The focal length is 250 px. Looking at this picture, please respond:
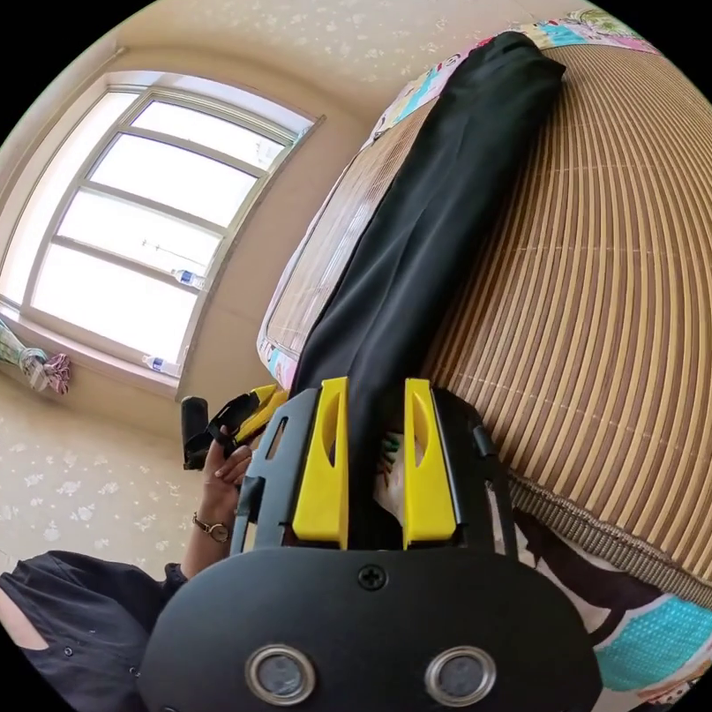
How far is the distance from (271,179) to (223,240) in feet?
1.581

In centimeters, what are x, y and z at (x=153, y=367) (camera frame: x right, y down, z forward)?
(-127.6, 3.0, 126.7)

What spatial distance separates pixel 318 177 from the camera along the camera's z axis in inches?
55.58

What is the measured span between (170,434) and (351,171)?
175.0cm

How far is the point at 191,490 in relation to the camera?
2.965ft

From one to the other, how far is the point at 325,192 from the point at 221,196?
69.4cm

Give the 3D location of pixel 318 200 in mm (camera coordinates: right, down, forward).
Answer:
(-249, -1005, 1447)

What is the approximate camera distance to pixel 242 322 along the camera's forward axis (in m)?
1.434

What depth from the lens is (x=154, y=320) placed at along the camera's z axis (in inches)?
51.49

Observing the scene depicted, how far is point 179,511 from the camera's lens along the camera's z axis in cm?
73.3

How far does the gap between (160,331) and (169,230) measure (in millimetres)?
653

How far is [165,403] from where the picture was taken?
1275mm

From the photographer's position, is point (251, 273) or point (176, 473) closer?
point (176, 473)

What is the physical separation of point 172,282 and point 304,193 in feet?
3.272

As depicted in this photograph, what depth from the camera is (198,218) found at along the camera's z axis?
130.4 cm

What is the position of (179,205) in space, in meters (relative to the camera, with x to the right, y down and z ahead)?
(-1.147, -1.018, 1.239)

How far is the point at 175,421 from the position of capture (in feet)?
4.312

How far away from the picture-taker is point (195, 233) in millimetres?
1332

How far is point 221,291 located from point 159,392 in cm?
72.1
